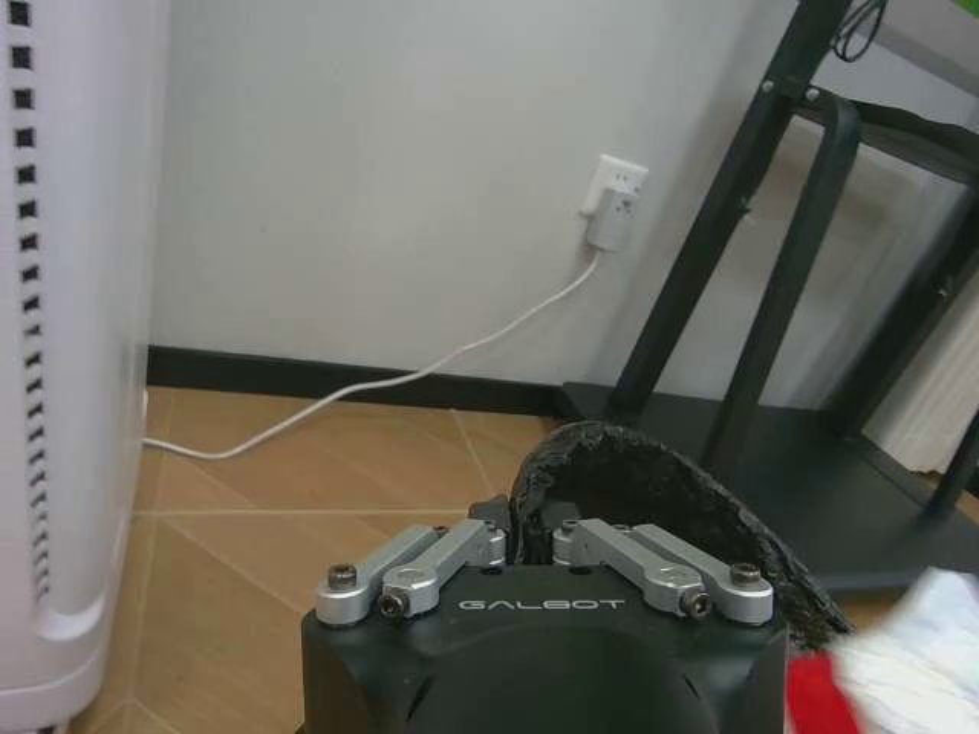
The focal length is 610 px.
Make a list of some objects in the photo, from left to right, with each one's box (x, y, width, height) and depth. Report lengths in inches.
1. white air purifier: [0, 0, 167, 732], 8.9 in
2. black metal rack: [561, 0, 418, 592], 36.1 in
3. white wall socket: [580, 154, 69, 63], 32.9 in
4. white power plug: [586, 188, 52, 64], 33.4 in

